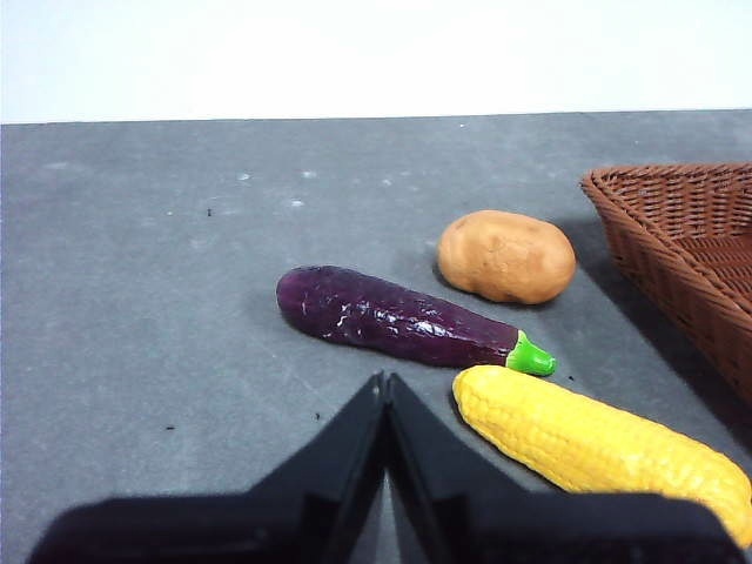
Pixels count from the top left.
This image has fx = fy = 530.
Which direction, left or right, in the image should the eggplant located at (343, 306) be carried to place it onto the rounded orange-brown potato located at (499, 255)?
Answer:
right
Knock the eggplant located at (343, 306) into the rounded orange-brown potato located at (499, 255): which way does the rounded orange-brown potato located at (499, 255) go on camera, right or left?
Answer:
right
